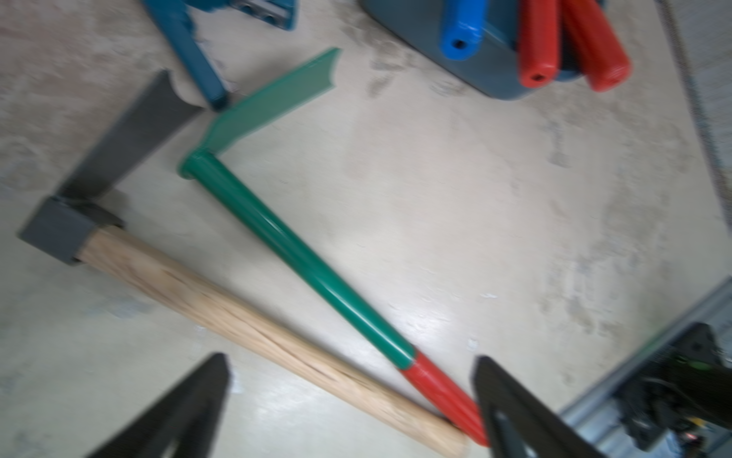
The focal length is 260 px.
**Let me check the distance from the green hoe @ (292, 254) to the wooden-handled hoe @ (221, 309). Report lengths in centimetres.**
6.0 centimeters

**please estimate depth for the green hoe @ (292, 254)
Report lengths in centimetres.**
19.7 centimeters

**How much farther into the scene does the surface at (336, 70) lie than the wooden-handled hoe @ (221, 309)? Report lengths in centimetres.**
6.7 centimeters

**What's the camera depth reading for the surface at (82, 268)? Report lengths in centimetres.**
17.0 centimeters

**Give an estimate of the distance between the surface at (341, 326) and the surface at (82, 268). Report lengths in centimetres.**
19.3 centimeters

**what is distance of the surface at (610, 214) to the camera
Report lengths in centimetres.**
35.5 centimeters

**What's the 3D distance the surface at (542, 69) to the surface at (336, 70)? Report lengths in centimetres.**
17.1 centimeters

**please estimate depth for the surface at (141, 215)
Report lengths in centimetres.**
18.4 centimeters

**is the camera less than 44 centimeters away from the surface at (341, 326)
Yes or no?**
yes

